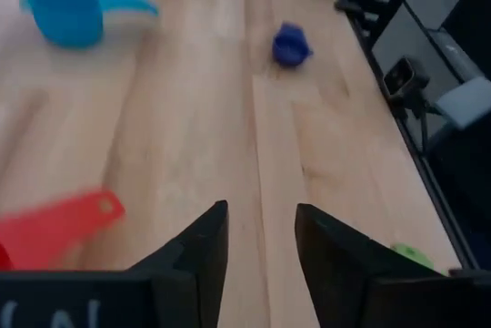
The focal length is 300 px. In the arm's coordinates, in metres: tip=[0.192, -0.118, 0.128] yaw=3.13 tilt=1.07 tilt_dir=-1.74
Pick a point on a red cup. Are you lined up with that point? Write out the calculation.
Red cup: pixel (1, 239)
Going straight down, the gripper lands at: (203, 311)
Offset right in the image ~ -0.122 m
Offset up in the image ~ 0.018 m
Image right, in the arm's axes = (cos(yaw), sin(yaw)) = (cos(3.13), sin(3.13)) = (-1.000, 0.012)
Image up, in the arm's axes = (-sin(yaw), cos(yaw)) = (-0.012, -1.000)
Move = offset right * image right + offset up * image up = -0.122 * (-1.000, 0.012) + 0.018 * (-0.012, -1.000) = (0.122, -0.019) m
Target = tip + move = (0.192, -0.118) + (0.122, -0.019) = (0.314, -0.137) m
Distance to move = sqrt(0.122**2 + (-0.019)**2) = 0.123 m
Lined up (within 0.02 m)? 0.123 >= 0.02, so no
